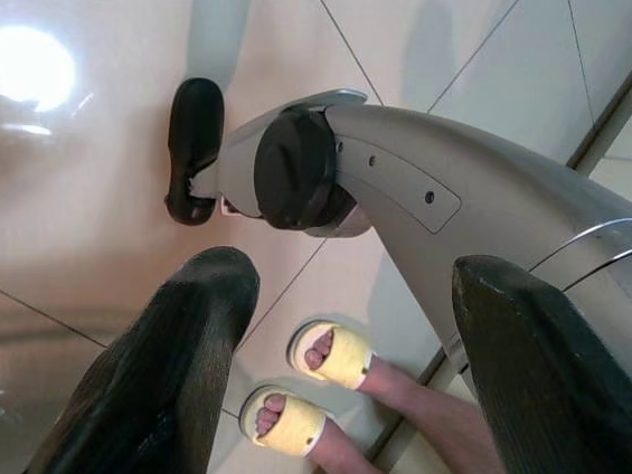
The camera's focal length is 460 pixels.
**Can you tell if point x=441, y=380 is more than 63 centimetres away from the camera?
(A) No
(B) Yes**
(B) Yes

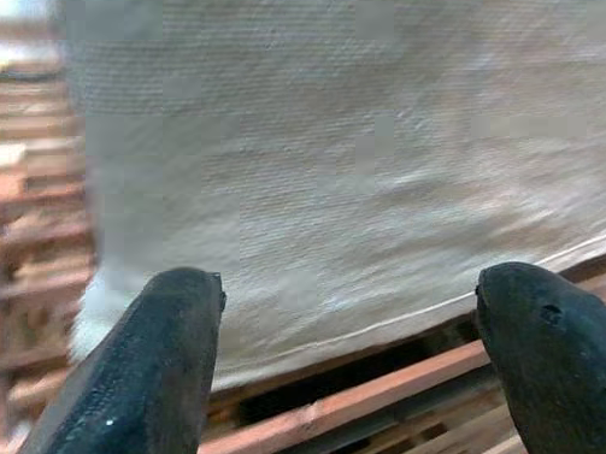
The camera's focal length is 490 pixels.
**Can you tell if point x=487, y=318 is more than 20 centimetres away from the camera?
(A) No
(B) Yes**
(A) No

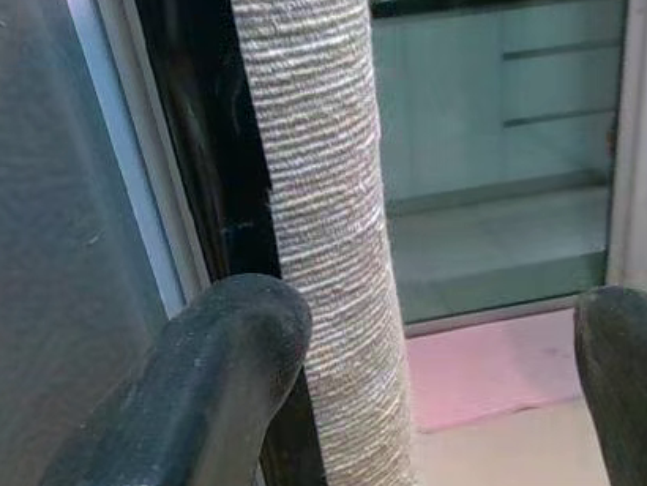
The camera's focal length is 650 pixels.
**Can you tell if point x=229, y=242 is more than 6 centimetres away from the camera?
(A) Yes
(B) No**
(A) Yes

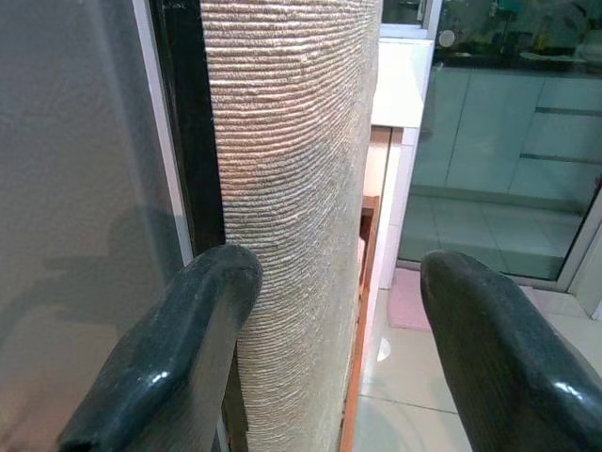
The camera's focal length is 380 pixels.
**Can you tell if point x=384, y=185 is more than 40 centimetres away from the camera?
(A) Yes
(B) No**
(A) Yes

